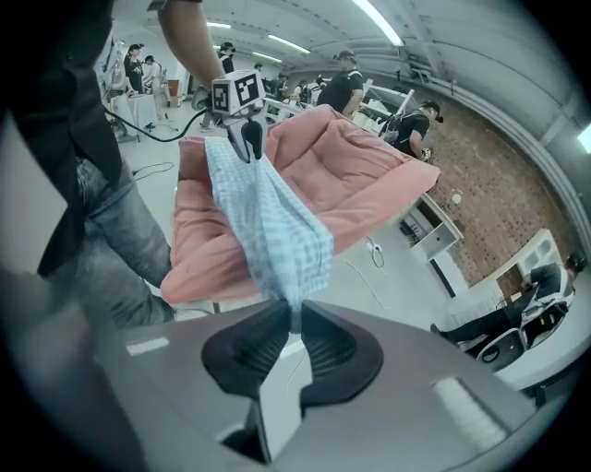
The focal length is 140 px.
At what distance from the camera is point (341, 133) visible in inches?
19.41

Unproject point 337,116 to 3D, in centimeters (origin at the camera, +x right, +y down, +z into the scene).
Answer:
(19.0, -55.1, 54.7)

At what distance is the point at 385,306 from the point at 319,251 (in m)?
1.204

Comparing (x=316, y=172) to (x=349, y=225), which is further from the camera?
(x=316, y=172)

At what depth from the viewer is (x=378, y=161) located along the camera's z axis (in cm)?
41.5

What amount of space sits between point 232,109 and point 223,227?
0.343 meters

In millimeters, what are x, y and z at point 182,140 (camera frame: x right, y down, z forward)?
(-434, -339, 377)

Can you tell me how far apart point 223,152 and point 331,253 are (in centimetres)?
48.5

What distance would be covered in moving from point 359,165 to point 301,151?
0.283m

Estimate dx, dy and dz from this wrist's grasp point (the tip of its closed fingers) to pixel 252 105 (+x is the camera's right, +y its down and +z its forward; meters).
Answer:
(-0.085, -0.307, 0.111)

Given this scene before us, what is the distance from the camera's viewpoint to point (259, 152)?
0.314 m

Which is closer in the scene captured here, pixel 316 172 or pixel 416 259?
pixel 316 172

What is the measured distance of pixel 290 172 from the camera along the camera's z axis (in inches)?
23.64

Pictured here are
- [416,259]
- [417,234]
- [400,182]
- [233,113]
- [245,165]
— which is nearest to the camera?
[233,113]

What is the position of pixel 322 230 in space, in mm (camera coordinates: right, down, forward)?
(50, -1, 277)

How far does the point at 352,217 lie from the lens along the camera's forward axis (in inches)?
11.74

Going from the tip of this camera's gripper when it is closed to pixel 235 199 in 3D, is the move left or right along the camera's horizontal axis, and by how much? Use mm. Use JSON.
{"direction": "left", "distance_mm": 148}

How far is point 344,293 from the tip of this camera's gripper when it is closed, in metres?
1.017

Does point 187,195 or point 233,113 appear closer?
point 233,113

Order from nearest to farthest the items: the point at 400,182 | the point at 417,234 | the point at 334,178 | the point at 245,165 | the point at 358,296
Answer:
the point at 400,182
the point at 245,165
the point at 334,178
the point at 358,296
the point at 417,234

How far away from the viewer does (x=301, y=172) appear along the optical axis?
58.2 cm

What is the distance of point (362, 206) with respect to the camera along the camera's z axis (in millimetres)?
308

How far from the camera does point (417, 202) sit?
1869 millimetres

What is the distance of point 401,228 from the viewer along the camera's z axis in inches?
87.31

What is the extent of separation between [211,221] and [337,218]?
39.7 cm

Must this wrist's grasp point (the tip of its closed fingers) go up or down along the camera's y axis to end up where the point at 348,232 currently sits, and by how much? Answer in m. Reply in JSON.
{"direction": "up", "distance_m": 0.048}

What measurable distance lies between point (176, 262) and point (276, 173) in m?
0.375
